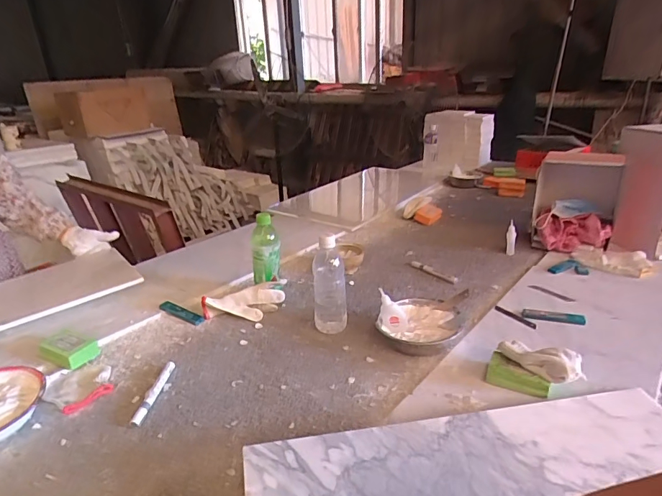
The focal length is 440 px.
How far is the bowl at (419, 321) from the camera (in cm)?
85.2
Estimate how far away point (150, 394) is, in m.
0.719
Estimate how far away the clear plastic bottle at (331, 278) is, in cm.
86.6
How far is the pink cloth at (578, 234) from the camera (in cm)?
119.0
